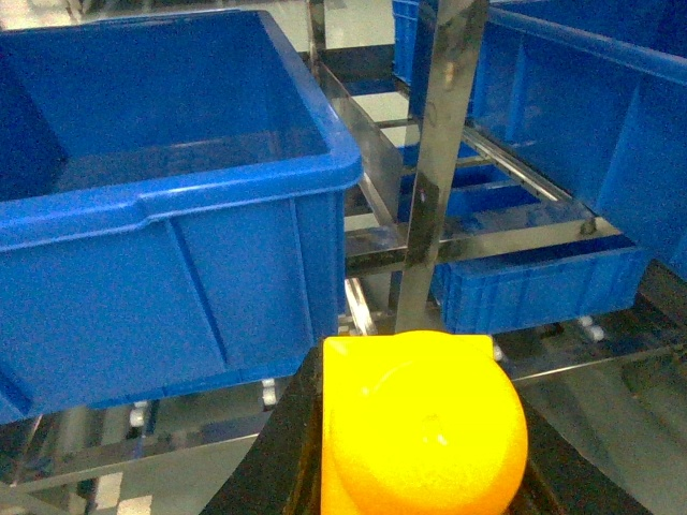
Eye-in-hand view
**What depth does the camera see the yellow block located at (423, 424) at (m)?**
0.062 metres

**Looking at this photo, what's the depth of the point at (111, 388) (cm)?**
30.0 centimetres

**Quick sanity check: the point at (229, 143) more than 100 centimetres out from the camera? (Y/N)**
N

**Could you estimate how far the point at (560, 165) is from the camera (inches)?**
20.6 inches

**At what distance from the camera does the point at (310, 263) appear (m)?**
0.278 metres

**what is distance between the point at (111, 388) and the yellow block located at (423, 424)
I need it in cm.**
30.2 centimetres

